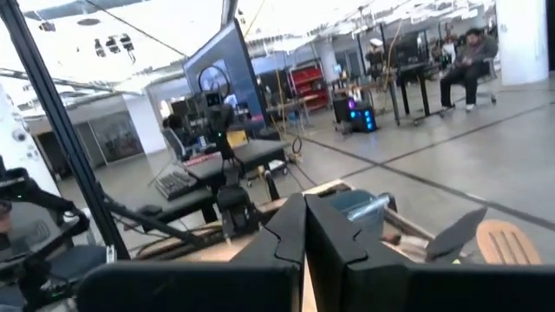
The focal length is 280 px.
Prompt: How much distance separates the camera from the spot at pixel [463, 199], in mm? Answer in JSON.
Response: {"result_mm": 2343}

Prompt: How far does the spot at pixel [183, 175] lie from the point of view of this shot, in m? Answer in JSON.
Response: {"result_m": 1.495}

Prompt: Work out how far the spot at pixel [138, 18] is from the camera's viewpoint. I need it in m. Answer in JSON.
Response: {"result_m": 4.548}

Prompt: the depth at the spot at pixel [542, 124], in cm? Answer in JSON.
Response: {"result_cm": 340.0}

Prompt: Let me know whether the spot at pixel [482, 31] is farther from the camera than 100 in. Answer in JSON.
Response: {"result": true}

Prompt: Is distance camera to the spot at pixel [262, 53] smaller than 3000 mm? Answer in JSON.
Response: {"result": false}

